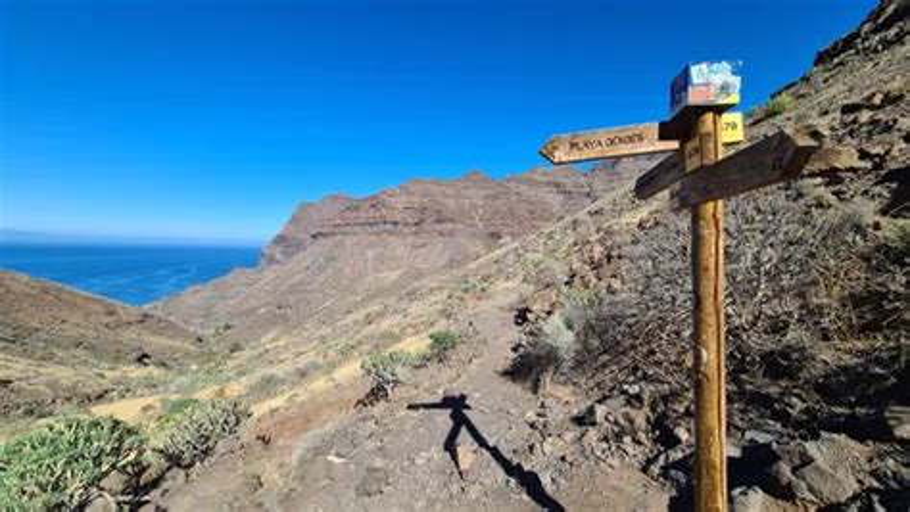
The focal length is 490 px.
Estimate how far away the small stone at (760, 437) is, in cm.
379.2
